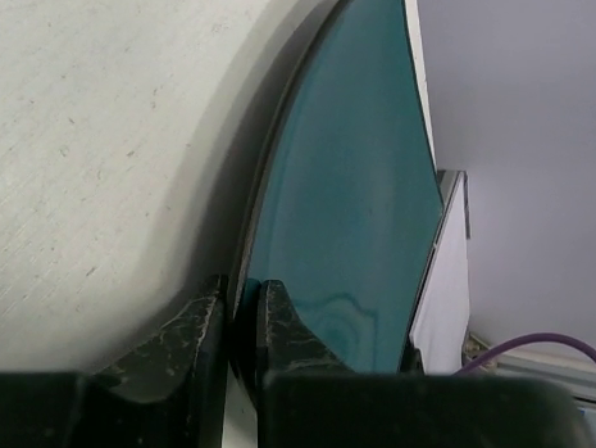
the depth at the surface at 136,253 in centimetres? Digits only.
12.0
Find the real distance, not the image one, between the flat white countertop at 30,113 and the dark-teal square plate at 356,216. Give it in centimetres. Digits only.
14.9
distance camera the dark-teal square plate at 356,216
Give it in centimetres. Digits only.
21.9
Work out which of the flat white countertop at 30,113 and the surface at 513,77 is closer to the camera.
flat white countertop at 30,113
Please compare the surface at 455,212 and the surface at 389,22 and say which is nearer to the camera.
surface at 389,22
